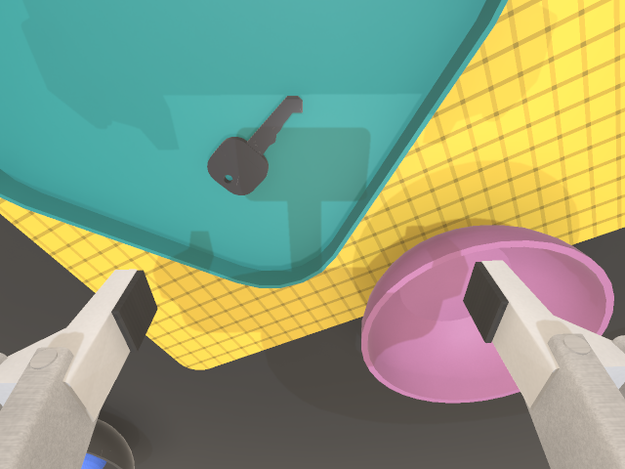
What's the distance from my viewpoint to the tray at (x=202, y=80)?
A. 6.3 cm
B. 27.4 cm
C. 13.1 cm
C. 13.1 cm
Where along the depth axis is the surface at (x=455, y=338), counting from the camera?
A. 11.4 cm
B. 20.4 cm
B. 20.4 cm
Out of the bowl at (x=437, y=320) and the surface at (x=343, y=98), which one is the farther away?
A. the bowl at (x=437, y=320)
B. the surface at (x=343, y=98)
A. the bowl at (x=437, y=320)
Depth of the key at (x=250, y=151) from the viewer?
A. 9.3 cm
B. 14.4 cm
B. 14.4 cm
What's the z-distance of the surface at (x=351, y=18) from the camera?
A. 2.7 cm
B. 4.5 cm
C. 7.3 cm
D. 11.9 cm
D. 11.9 cm
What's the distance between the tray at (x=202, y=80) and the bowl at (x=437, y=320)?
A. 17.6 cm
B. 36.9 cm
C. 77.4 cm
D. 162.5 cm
A. 17.6 cm
